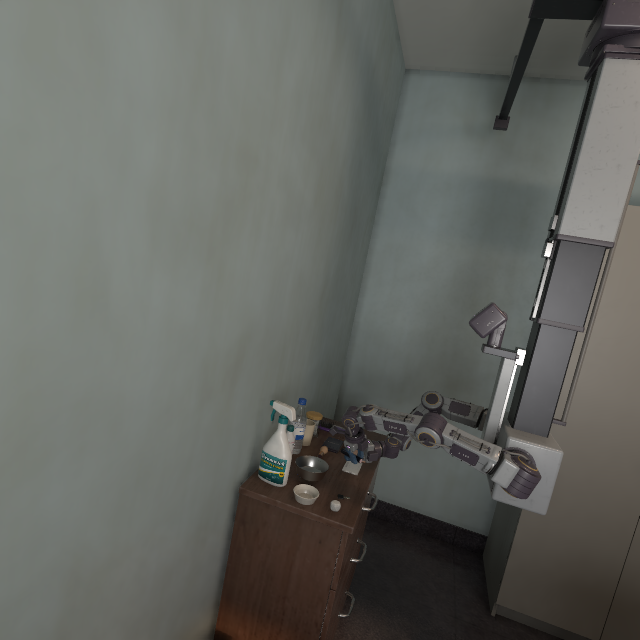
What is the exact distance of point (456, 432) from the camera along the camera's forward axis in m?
1.241

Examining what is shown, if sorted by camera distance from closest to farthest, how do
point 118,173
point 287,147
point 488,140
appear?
1. point 118,173
2. point 287,147
3. point 488,140

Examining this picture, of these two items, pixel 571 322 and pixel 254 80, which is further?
pixel 571 322

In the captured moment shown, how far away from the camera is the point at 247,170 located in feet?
3.231

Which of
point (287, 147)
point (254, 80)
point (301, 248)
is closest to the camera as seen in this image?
point (254, 80)

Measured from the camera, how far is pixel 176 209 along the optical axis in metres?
0.772

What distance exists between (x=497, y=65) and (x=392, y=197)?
0.840 meters

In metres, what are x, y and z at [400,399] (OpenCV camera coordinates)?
(0.496, 0.489, 2.614)

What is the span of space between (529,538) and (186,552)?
5.351 feet

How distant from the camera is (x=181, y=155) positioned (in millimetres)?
752

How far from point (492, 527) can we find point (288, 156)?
2354mm

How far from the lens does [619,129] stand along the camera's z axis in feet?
3.894

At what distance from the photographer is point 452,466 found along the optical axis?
255.7 centimetres

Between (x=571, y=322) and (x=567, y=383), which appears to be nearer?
(x=571, y=322)

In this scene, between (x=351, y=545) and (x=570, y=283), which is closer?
(x=570, y=283)

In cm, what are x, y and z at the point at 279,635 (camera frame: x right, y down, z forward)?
(-13.1, 101.8, 137.0)

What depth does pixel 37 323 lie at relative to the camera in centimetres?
55.5

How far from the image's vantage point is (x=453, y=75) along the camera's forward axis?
2.382 meters

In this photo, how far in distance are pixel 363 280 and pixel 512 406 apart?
4.493 feet

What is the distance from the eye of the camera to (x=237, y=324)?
111.4cm

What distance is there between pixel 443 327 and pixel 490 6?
1541 mm

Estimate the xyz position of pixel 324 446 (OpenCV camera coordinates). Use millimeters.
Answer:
(18, 507, 1700)

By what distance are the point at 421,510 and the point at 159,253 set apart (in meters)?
2.460
